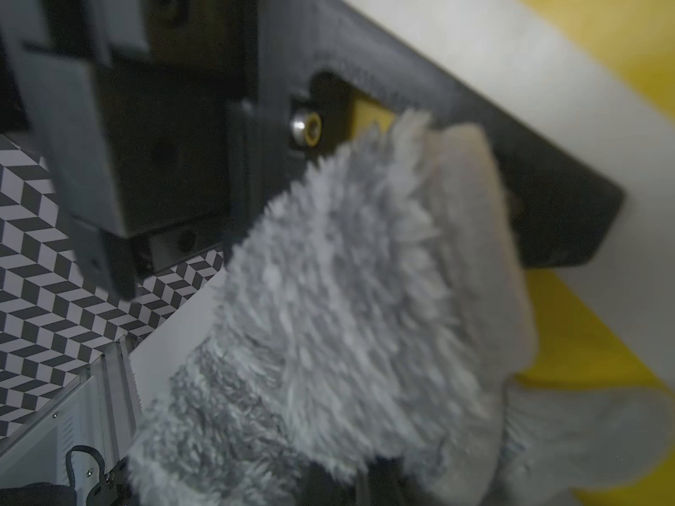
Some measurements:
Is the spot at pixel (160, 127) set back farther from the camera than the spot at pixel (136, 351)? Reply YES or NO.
NO.
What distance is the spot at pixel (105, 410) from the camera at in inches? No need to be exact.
16 inches.
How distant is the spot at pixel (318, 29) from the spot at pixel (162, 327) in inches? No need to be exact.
21 inches.
